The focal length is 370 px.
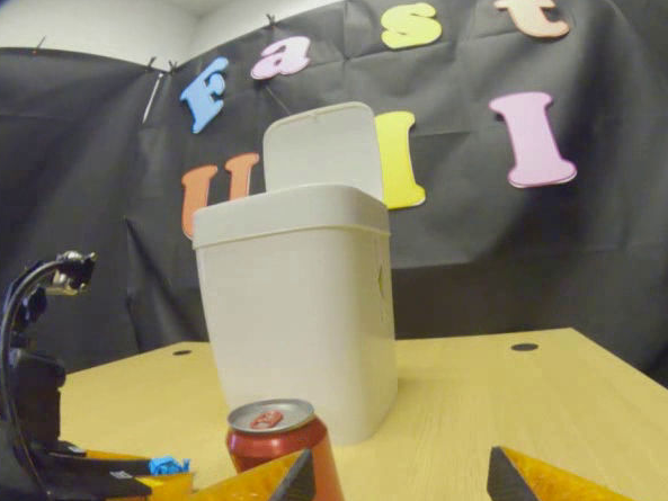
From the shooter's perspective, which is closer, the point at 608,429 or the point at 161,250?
the point at 608,429

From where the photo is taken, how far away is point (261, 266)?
36.2 centimetres

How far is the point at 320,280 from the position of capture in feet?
1.138

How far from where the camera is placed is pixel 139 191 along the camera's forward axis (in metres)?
1.236

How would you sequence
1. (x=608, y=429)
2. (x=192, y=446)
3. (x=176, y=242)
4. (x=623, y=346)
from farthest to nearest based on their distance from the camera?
(x=176, y=242), (x=623, y=346), (x=192, y=446), (x=608, y=429)

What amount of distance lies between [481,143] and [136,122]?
1.389m

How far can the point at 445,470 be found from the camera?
0.245 meters

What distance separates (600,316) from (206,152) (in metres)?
1.313

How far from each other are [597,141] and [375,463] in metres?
0.871

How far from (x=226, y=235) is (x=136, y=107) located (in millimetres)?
1437

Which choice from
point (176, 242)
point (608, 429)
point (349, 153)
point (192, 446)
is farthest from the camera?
point (176, 242)

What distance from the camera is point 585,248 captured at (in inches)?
25.87

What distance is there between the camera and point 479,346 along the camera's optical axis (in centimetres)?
66.1

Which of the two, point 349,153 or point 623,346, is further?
point 623,346

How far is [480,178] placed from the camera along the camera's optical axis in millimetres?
775

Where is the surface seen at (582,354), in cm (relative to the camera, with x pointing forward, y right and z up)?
(47.8, 42.1, -19.2)

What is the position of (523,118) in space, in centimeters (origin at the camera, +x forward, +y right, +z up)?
(73.0, 43.4, 38.4)

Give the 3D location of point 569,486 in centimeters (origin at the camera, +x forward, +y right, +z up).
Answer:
(7.2, 7.3, -8.6)

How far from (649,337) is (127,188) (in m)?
1.762

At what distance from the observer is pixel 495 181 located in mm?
756

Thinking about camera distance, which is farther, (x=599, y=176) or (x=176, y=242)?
(x=176, y=242)

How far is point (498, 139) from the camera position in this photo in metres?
0.765

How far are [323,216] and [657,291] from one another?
0.761 meters
